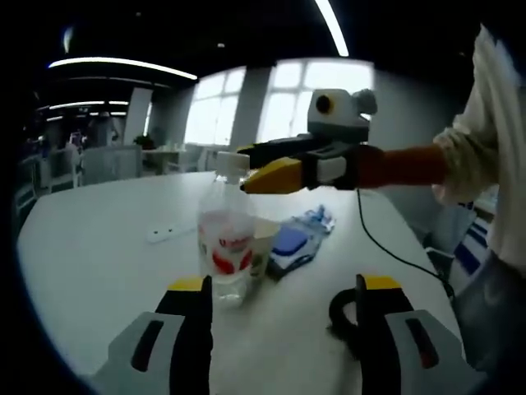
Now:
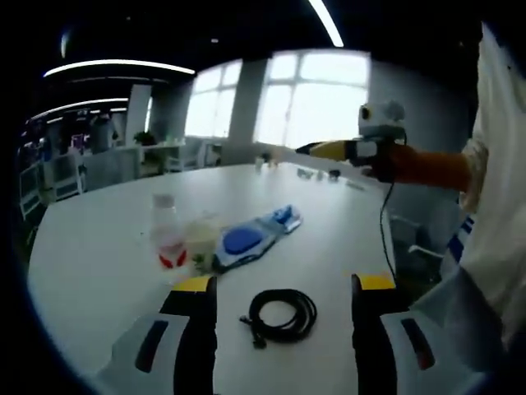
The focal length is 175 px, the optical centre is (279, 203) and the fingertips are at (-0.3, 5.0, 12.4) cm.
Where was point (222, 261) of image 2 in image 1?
[279, 263]
